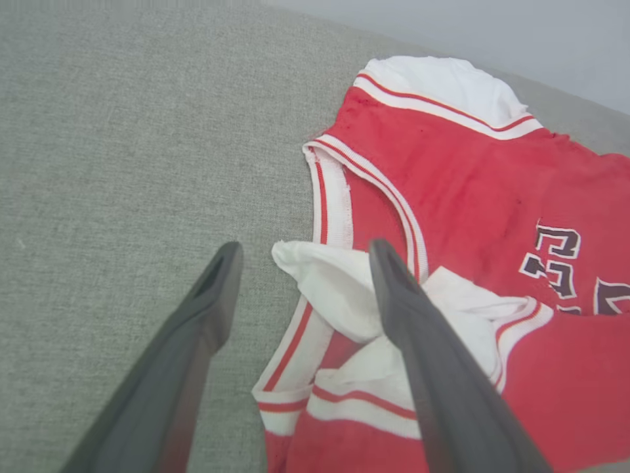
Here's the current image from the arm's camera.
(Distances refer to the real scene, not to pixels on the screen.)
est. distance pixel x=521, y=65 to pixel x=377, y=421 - 61.6 cm
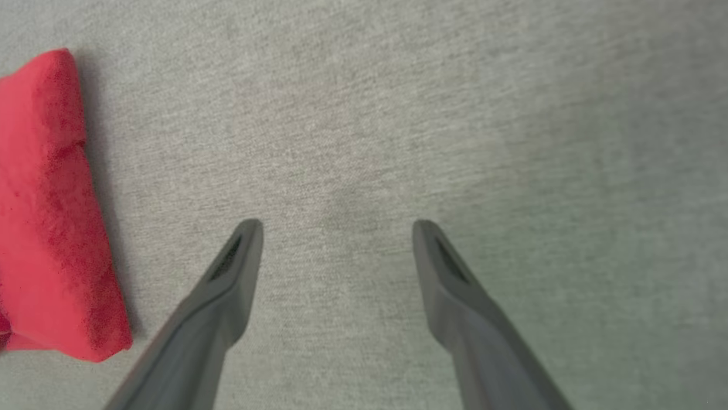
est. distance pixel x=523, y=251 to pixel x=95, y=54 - 20.2 cm
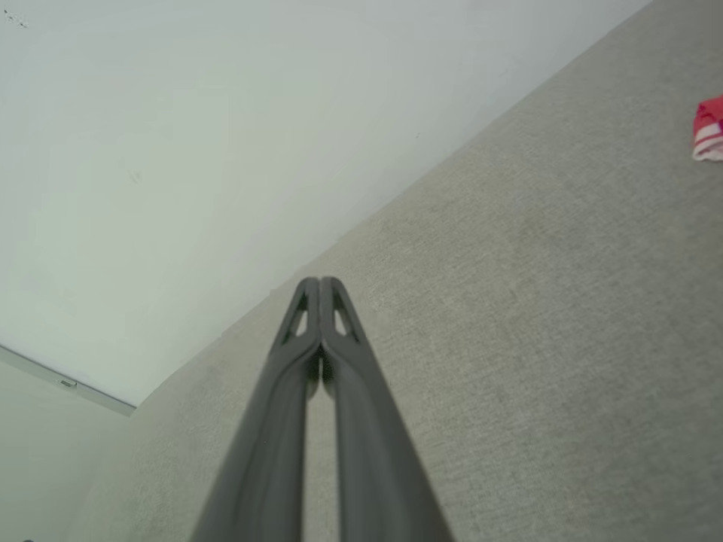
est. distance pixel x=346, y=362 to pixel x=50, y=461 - 113.1 cm
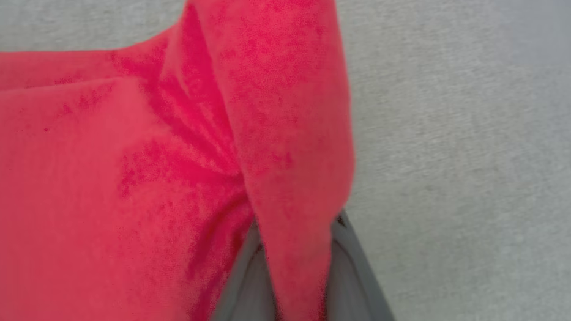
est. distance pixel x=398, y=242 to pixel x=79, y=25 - 20.1 cm
